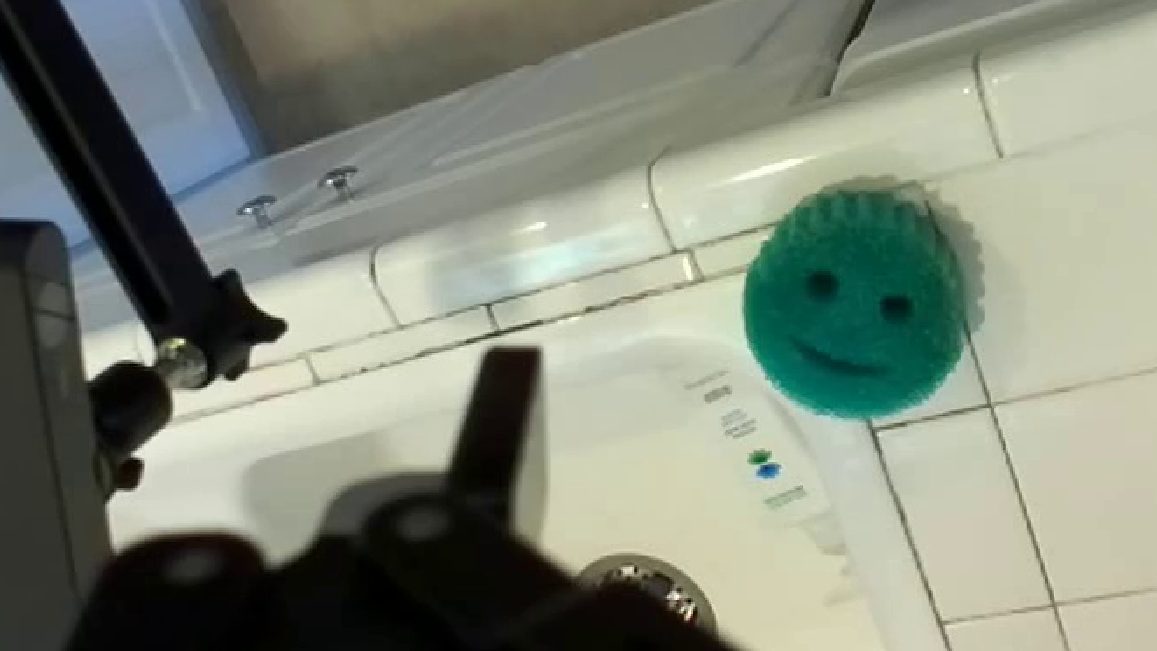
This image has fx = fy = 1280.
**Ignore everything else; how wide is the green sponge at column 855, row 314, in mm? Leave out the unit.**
94

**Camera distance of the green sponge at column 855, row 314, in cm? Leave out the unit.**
55.8

